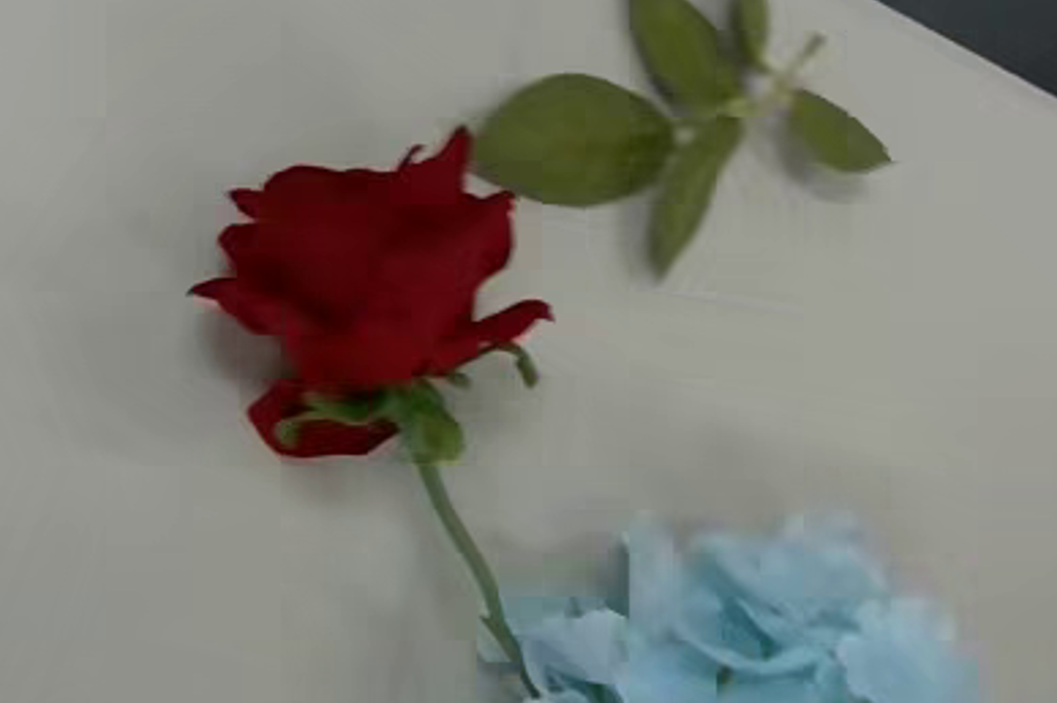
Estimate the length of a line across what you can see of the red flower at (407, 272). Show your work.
Physical size ≈ 6.9 cm
Endpoints: (273, 334), (511, 225)
Size in pixels = √((511 − 273)² + (334 − 225)²) = 262 px
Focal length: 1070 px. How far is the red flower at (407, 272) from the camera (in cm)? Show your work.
Depth = focal length × physical size / size in pixels = 1070 × 6.9 / 262 = 28.2 cm
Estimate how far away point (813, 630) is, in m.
0.307
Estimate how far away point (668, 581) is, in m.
0.324
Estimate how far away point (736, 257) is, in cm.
39.1
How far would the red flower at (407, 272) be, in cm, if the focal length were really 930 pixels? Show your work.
Depth = focal length × physical size / size in pixels = 930 × 6.9 / 262 = 24.5 cm
